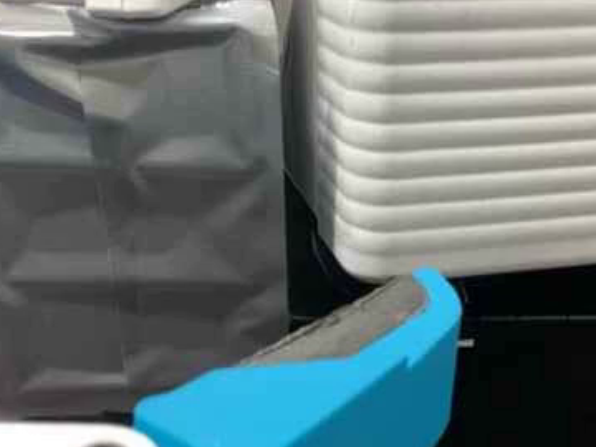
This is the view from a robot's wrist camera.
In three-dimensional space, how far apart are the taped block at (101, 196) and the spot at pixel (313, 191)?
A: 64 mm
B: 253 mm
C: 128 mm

A

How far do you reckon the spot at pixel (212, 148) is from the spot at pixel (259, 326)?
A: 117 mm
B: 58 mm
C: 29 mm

B

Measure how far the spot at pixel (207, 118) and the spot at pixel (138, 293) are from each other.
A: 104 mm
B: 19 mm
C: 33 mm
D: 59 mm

D

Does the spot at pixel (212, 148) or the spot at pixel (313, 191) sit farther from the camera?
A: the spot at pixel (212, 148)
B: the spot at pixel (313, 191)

B

